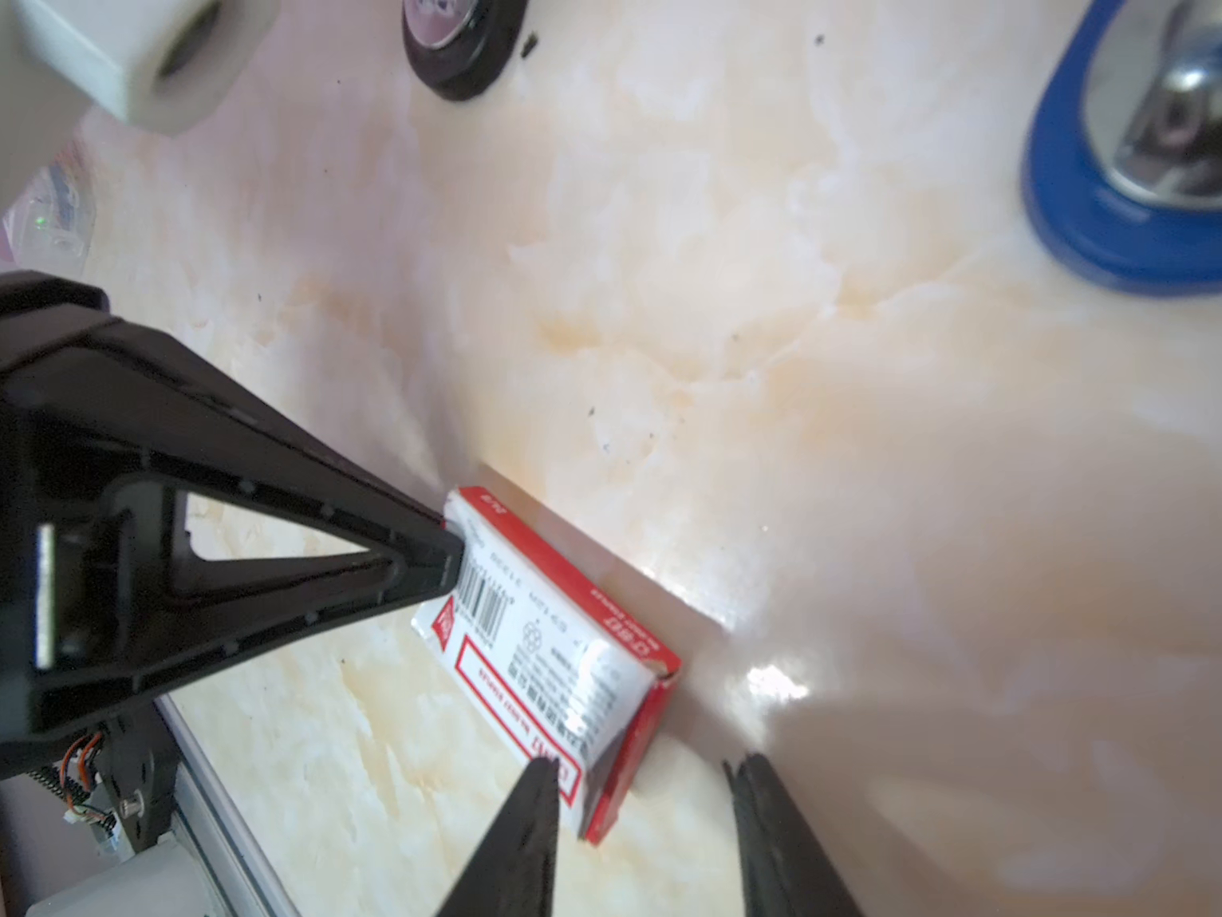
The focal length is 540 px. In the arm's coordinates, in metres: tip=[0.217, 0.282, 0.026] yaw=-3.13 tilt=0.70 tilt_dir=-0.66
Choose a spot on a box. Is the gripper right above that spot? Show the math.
Box: pixel (565, 673)
Spot straight below the gripper: (689, 737)
Gap right in the picture ≈ -0.022 m
Gap up in the picture ≈ 0.012 m
Picture right, in the arm's axes = (cos(yaw), sin(yaw)) = (cos(-3.13), sin(-3.13)) = (-1.000, -0.012)
Picture up, in the arm's axes = (-sin(yaw), cos(yaw)) = (0.012, -1.000)
Move = gap right * picture right + gap up * picture up = -0.022 * (-1.000, -0.012) + 0.012 * (0.012, -1.000) = (0.022, -0.012) m
Target = tip + move = (0.217, 0.282) + (0.022, -0.012) = (0.239, 0.270) m
Distance to move = sqrt(0.022^2 + (-0.012)^2) = 0.025 m
Lined up (within 0.02 m)? 0.025 >= 0.02, so no
